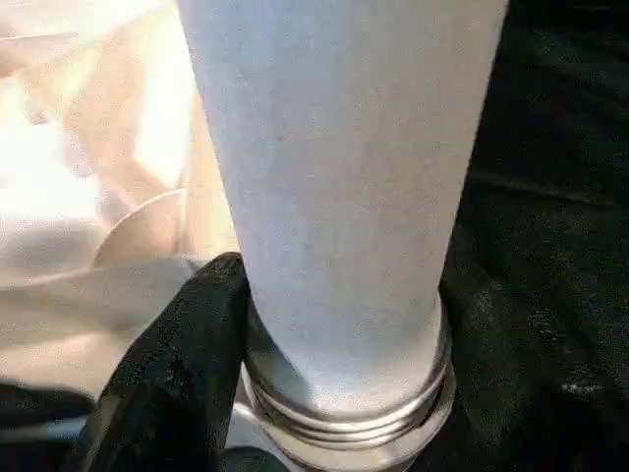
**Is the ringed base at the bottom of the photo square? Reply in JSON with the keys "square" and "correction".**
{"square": false, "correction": "The ringed base is round, not square."}

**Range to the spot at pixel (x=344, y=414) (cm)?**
8.8 centimeters.

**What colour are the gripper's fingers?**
Black

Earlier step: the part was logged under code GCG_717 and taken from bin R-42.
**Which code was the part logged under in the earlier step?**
GCG_717

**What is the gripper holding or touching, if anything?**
A thick, pale tube-like object

